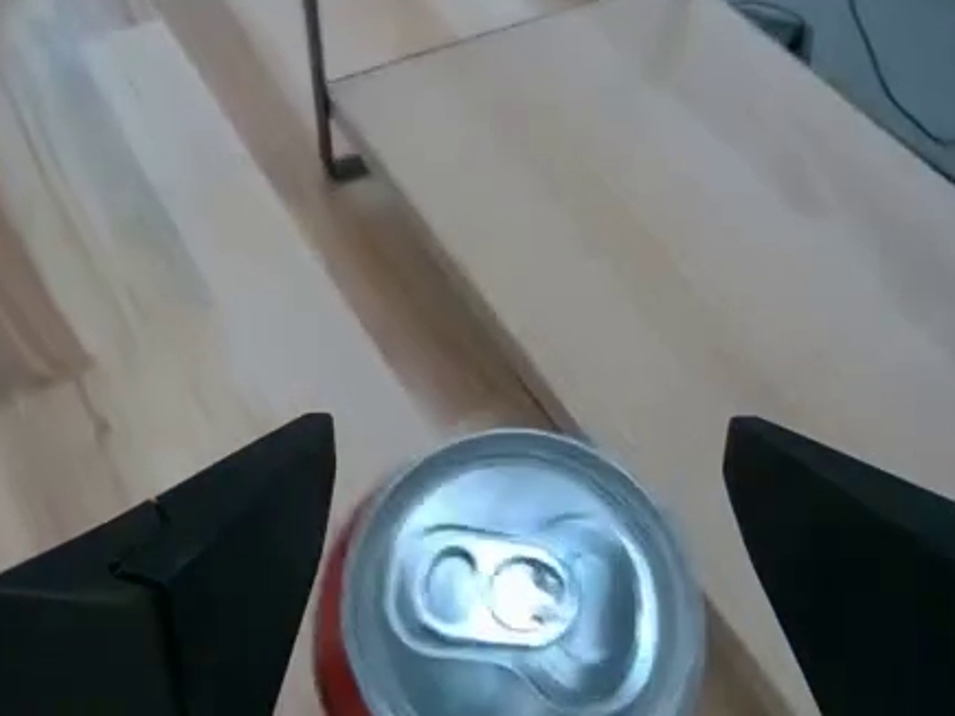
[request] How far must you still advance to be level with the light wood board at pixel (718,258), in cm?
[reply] 14.3 centimetres
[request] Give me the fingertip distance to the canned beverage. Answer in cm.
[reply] 2.3 centimetres
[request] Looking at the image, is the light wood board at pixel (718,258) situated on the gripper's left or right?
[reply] Right
